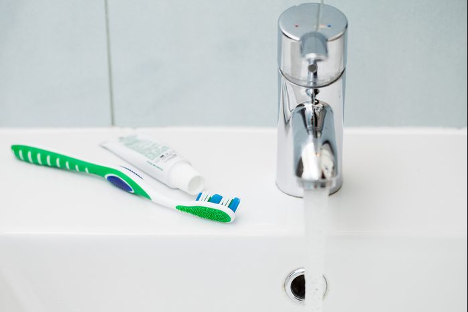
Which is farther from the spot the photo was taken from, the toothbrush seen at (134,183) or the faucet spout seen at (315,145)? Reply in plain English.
The toothbrush is more distant.

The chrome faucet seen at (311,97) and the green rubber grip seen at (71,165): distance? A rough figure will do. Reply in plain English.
0.22 m or so.

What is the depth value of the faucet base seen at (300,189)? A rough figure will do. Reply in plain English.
Somewhere near 0.76 m.

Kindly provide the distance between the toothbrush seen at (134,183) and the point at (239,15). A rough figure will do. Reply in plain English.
Straight line: 0.16 m.

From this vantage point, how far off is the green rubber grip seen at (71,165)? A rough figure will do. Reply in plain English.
Approximately 0.80 m.

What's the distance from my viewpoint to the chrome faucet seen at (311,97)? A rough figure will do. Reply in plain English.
It's 0.70 m away.

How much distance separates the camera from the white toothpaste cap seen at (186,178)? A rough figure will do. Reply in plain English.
Looks like 0.76 m.

